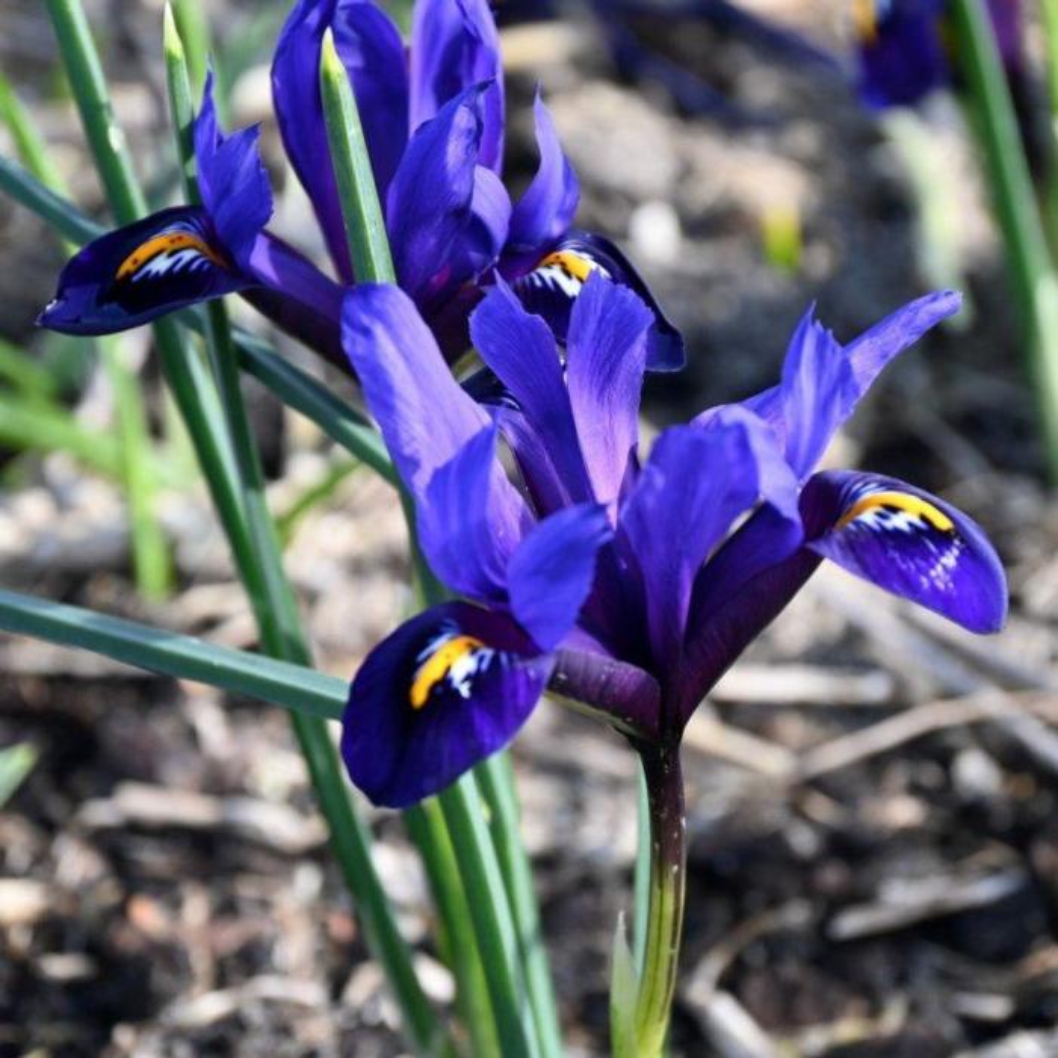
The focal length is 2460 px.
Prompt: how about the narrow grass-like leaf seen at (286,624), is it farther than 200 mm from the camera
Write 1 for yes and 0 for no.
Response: 1

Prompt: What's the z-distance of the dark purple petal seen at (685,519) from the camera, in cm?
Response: The dark purple petal seen at (685,519) sits about 23.2 cm away.

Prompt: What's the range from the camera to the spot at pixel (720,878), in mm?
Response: Looks like 385 mm.

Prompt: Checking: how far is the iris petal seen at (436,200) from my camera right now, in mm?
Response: Around 251 mm.

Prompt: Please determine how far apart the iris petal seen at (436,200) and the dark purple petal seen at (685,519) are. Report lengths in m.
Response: Best guess: 0.045 m.

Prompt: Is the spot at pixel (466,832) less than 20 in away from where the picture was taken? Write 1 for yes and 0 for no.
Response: 1

